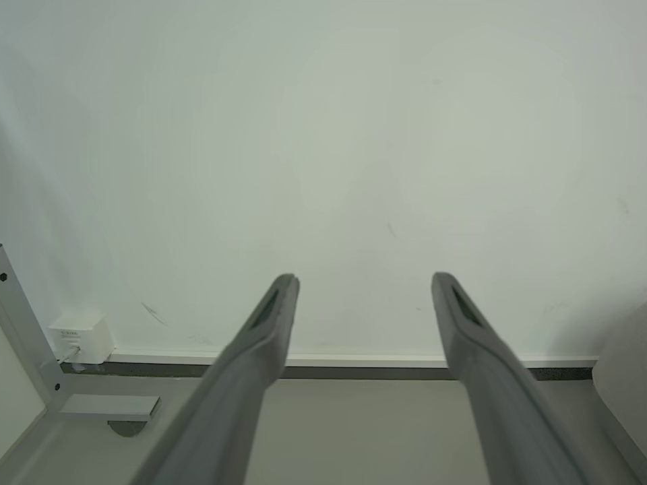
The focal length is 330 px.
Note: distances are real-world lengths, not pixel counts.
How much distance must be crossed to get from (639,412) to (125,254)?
36.42 inches

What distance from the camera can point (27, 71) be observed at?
519 mm

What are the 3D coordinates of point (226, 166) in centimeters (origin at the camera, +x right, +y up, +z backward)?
(-15.6, 12.3, -55.7)

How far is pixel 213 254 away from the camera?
0.625 metres

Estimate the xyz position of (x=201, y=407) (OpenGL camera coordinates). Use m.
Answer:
(-0.023, -0.032, -0.063)

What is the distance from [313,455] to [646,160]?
0.781 m

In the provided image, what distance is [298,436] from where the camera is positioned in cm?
61.2

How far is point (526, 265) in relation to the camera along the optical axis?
0.595 meters

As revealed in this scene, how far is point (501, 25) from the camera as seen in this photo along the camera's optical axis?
0.446 meters

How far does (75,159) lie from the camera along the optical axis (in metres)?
0.569

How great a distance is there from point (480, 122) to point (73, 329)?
825mm

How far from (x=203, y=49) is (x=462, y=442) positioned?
0.794 metres

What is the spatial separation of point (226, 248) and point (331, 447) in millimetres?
415

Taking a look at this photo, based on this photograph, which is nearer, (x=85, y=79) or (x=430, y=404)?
(x=85, y=79)

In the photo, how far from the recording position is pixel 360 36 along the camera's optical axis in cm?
46.8

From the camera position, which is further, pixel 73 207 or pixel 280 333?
pixel 73 207

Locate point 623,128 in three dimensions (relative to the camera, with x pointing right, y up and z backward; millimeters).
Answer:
(486, 187, -483)

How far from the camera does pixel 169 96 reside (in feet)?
1.705

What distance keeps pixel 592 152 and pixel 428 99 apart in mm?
296

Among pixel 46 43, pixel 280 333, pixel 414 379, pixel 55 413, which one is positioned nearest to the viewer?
pixel 280 333

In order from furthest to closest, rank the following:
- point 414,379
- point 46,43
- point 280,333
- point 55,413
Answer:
point 414,379
point 55,413
point 46,43
point 280,333

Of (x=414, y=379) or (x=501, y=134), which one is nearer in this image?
(x=501, y=134)

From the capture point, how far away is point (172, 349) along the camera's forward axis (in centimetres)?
72.6
